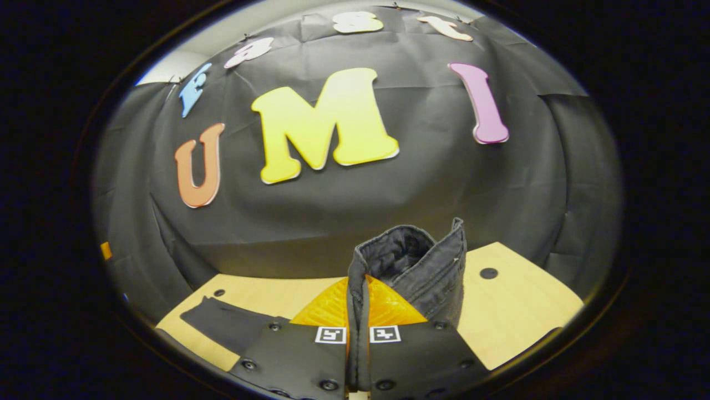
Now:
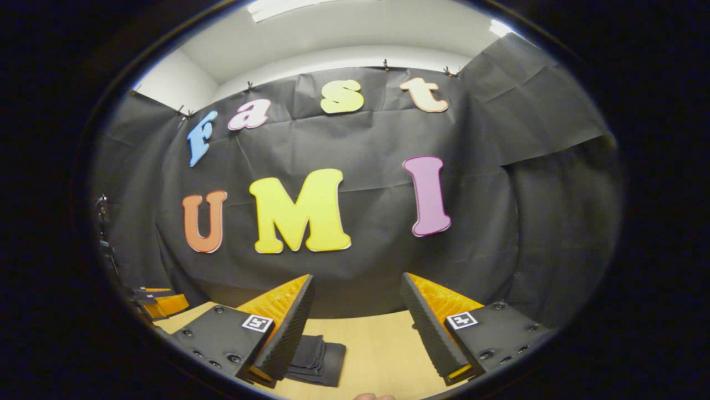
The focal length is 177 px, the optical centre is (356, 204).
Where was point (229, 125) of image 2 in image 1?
[226, 65]
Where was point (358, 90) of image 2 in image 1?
[374, 17]
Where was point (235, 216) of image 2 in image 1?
[235, 145]
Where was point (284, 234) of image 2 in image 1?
[301, 149]
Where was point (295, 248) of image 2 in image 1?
[318, 164]
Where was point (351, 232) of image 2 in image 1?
[396, 135]
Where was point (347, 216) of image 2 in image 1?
[389, 116]
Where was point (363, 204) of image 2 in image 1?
[407, 103]
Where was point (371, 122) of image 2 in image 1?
[396, 39]
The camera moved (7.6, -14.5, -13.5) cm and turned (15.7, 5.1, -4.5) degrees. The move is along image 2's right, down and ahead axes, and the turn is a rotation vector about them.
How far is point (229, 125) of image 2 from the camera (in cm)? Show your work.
Match in image 1: (226, 65)
Lens distortion: too large to triangulate
Estimated depth ≈ 55.4 cm
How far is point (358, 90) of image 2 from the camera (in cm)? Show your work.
Match in image 1: (374, 17)
Lens distortion: too large to triangulate
Estimated depth ≈ 61.0 cm
